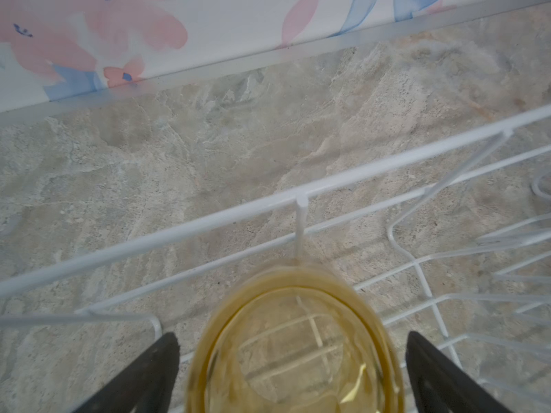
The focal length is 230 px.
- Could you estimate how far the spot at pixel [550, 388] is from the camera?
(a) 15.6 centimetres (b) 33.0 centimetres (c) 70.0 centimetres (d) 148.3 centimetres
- a
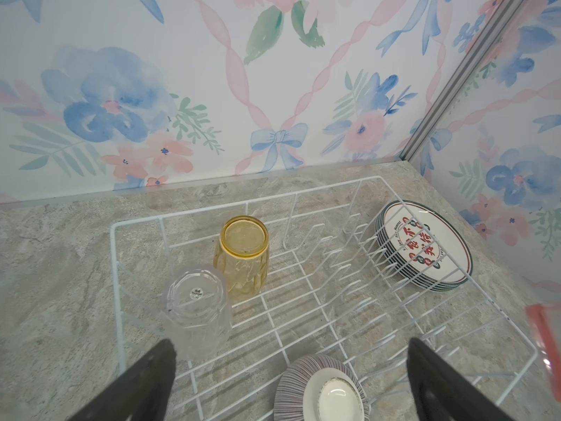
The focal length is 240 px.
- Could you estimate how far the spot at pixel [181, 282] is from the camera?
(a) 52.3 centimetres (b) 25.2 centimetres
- b
